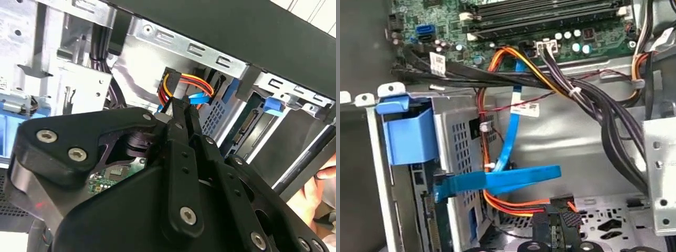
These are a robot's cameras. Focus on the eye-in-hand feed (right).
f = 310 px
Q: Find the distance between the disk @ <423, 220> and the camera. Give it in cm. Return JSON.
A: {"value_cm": 19.6}
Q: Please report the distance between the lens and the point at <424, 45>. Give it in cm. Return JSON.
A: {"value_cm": 30.1}
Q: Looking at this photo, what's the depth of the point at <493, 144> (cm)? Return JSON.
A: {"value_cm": 28.2}
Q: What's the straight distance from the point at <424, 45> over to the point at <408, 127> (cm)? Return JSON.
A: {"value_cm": 14.1}
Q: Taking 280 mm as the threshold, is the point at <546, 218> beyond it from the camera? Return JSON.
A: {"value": false}
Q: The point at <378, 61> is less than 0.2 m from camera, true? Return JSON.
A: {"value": false}
